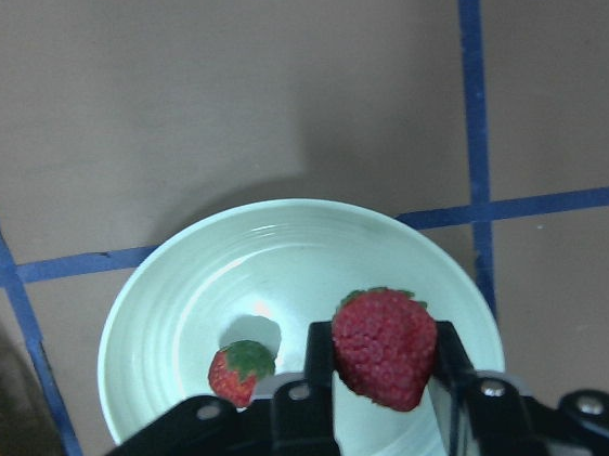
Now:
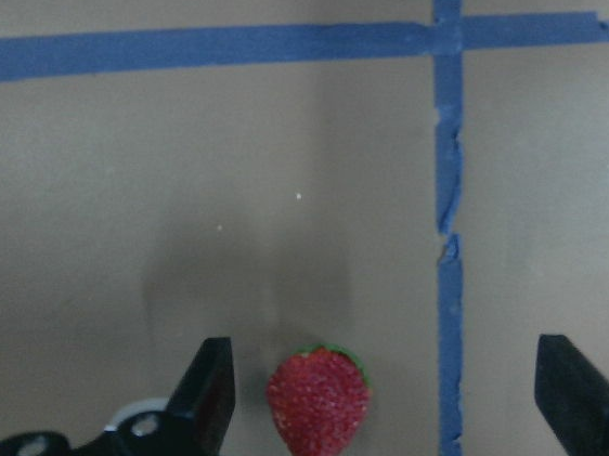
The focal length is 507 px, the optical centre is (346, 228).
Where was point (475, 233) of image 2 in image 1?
out of view
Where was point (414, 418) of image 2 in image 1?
out of view
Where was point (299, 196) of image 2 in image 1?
out of view
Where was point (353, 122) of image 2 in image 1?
out of view
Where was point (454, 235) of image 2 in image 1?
out of view
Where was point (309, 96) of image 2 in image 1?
out of view
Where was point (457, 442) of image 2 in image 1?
out of view
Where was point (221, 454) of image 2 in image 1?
on the gripper
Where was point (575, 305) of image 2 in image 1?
out of view
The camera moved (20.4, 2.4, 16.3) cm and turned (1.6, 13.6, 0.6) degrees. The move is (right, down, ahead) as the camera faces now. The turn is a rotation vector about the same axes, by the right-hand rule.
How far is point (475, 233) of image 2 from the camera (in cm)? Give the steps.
In image 1: out of view, so can't triangulate
Estimated depth ~ 17.4 cm
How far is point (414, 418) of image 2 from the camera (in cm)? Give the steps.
In image 1: out of view, so can't triangulate
Estimated depth ~ 18.9 cm
